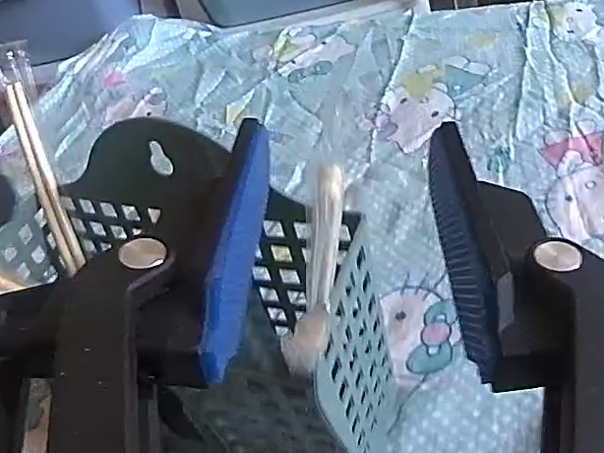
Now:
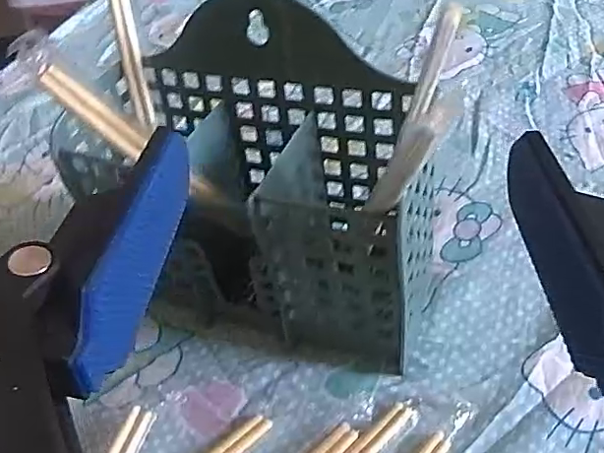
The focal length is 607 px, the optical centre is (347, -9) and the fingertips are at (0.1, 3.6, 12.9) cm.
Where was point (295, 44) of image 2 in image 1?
[201, 175]
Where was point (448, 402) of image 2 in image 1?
out of view
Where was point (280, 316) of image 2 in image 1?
[227, 449]
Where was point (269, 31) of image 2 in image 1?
[171, 161]
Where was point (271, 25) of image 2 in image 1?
[172, 155]
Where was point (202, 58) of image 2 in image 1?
[113, 189]
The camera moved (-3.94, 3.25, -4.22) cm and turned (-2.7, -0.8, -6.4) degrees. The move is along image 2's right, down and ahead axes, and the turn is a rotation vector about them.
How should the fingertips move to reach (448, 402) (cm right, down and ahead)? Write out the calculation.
In image 1: out of view, so can't triangulate
Estimated depth ≈ 22.7 cm
Right of the camera ≈ 4.6 cm
Down from the camera ≈ 18.8 cm
From the fingertips = (right, down, depth) − fingertips = (4.6, 18.8, 22.7) − (0.1, 3.6, 12.9) = (4.5, 15.2, 9.8) cm
Is that point where the fingertips would close? no
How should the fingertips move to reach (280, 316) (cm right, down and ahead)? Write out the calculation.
In image 1: (227, 449)
Lens distortion: too large to triangulate
Estimated depth ≈ 25.8 cm
Right of the camera ≈ -3.2 cm
Down from the camera ≈ 15.5 cm
From the fingertips = (right, down, depth) − fingertips = (-3.2, 15.5, 25.8) − (0.1, 3.6, 12.9) = (-3.3, 11.9, 12.9) cm
Is that point where the fingertips would close? no
